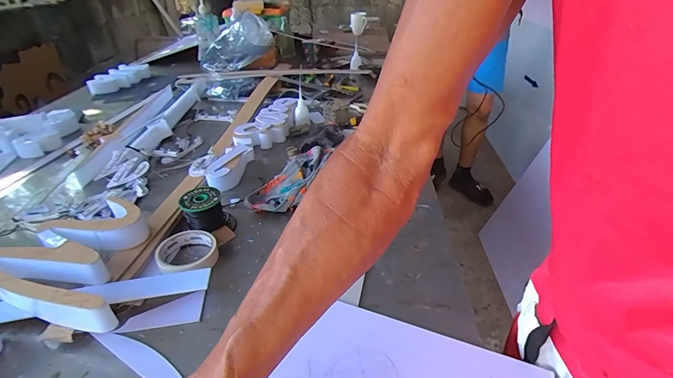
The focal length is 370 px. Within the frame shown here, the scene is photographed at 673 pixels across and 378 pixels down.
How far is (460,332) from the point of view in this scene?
449 mm

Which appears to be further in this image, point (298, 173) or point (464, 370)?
point (298, 173)

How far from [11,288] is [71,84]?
2.109 metres

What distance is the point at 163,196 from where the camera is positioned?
29.74 inches

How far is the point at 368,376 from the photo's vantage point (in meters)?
0.412

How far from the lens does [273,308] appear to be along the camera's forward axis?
261mm

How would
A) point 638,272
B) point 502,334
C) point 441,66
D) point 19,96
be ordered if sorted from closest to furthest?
point 638,272
point 441,66
point 502,334
point 19,96

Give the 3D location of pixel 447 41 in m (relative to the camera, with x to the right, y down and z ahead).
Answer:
(0.071, -0.095, 0.236)

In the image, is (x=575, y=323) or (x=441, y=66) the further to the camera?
(x=575, y=323)

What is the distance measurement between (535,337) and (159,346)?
17.48 inches

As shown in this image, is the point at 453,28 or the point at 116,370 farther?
the point at 116,370

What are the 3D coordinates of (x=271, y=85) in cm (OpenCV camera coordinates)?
(-21.9, -34.9, 124.7)

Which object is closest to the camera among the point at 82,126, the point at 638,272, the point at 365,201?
the point at 638,272

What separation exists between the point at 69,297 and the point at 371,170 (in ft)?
1.344

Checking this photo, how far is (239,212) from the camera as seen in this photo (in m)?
0.703

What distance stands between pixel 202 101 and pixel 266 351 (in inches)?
44.78

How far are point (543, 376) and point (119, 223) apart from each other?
2.003ft

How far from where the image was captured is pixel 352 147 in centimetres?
29.6

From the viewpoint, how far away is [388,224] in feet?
0.953

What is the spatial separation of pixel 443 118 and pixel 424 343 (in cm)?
28.7

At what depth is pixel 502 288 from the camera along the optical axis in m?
1.435

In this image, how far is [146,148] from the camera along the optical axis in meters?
0.876

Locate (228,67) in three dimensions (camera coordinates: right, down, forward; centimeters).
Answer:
(-44.1, -49.8, 150.9)
